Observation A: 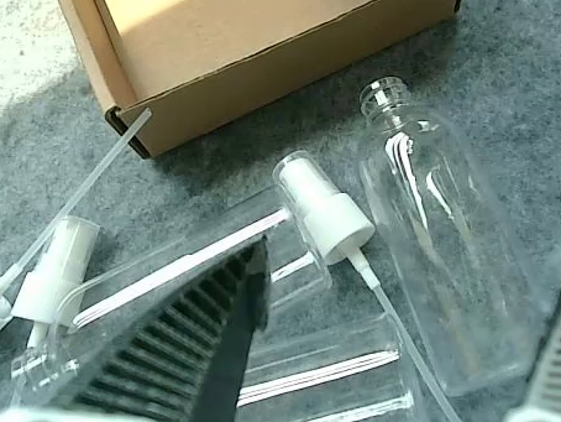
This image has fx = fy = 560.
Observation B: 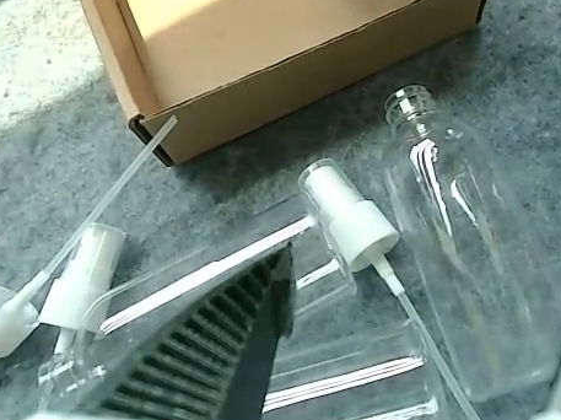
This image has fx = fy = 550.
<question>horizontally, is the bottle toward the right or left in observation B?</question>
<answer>Right</answer>
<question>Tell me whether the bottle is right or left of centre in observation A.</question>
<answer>Right</answer>
